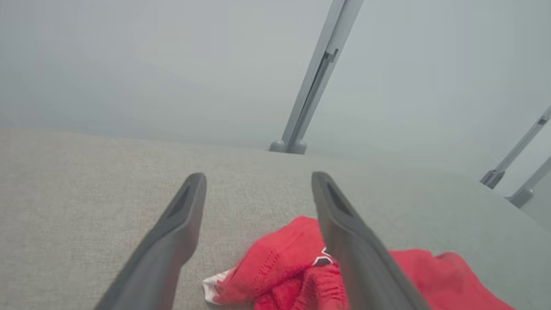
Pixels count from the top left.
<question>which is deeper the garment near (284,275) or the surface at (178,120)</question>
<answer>Farther: the surface at (178,120)</answer>
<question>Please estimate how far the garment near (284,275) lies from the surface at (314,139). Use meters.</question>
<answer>Somewhere around 0.653m.</answer>
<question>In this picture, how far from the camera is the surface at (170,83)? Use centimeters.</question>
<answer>It's about 56.9cm away.</answer>
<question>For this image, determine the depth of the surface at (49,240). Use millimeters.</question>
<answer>Looks like 194mm.</answer>
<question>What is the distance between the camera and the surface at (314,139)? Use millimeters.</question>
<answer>The surface at (314,139) sits about 807mm away.</answer>
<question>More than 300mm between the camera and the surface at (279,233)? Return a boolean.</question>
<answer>false</answer>
